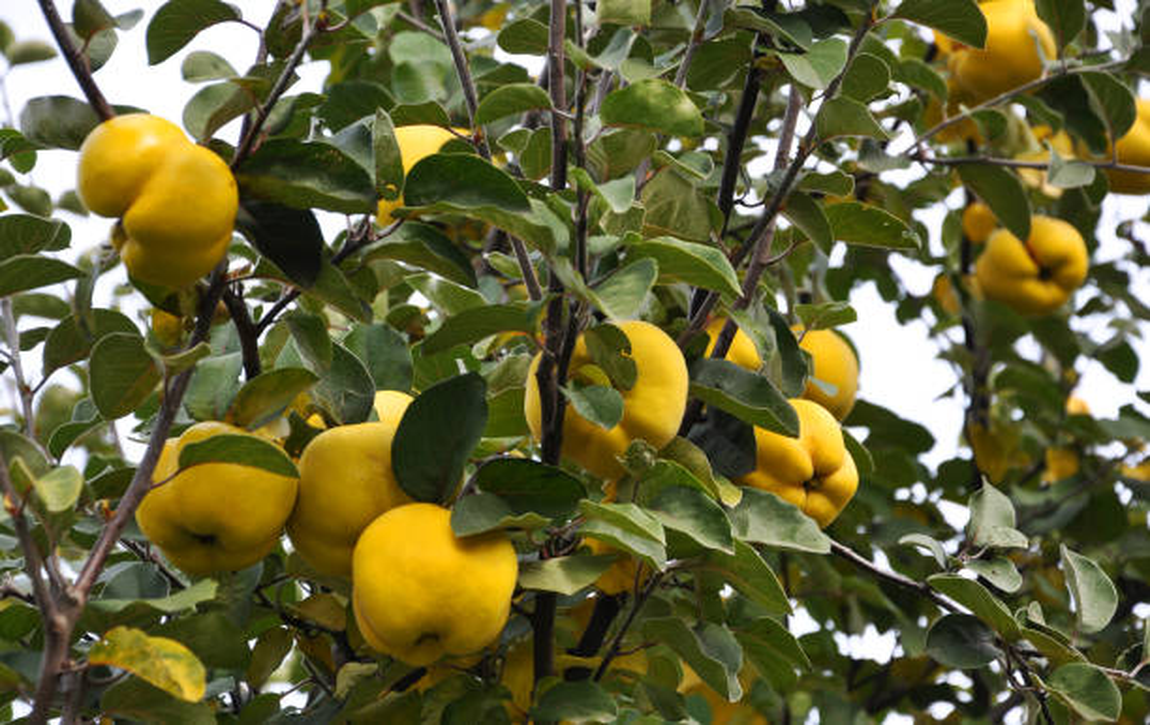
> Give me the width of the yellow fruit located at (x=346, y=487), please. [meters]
0.065 m
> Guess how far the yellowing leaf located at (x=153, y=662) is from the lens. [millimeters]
941 mm
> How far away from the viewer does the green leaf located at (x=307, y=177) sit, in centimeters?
98.2 cm
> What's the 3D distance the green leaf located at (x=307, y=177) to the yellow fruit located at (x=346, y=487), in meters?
0.176 m
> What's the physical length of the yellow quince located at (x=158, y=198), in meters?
0.088 m
